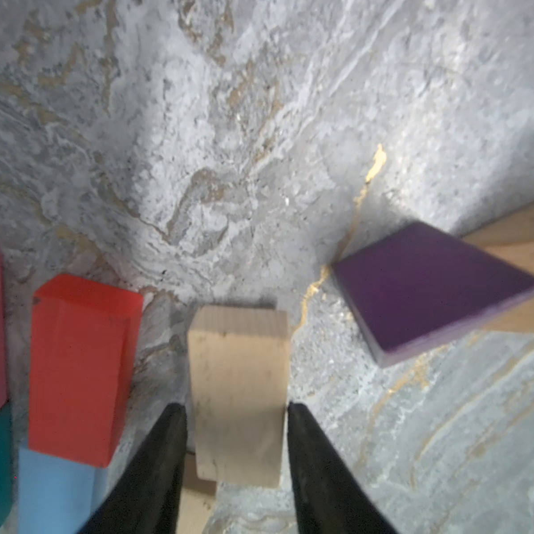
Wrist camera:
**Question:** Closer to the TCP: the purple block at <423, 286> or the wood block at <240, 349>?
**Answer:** the wood block

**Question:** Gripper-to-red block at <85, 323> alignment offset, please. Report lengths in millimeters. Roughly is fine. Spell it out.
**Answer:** forty-five millimetres to the left, then thirty-one millimetres up

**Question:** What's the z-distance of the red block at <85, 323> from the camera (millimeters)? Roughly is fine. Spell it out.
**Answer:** eighty-eight millimetres

